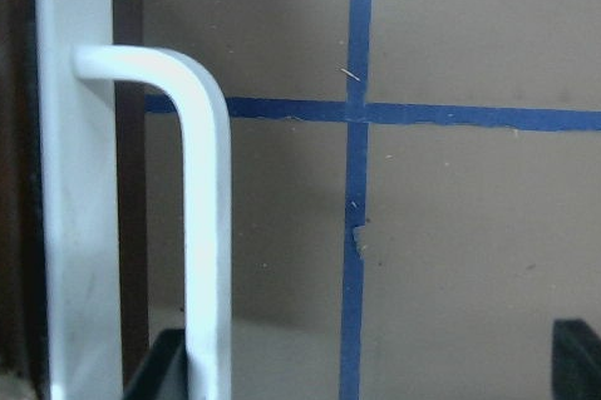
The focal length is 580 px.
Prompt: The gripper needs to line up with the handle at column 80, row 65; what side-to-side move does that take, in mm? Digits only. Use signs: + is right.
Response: -66

